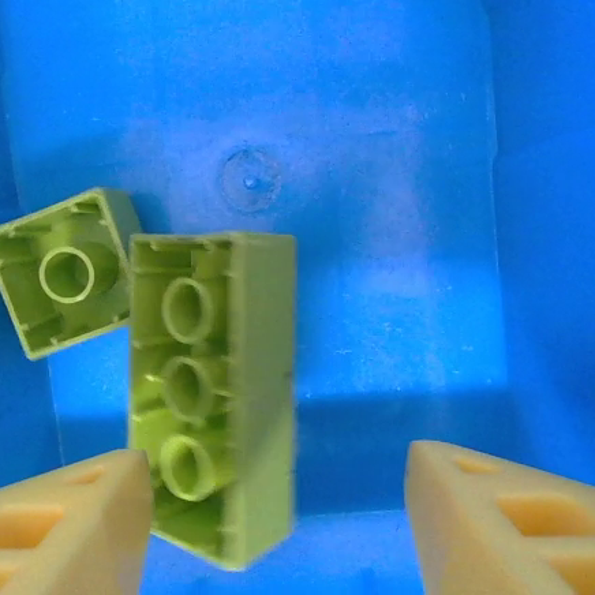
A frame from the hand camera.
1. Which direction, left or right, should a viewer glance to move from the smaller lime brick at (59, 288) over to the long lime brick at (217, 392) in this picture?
right
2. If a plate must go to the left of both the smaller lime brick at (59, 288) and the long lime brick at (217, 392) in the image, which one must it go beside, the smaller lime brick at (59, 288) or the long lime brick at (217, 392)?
the smaller lime brick
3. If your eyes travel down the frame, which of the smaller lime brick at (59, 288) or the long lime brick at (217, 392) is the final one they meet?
the long lime brick
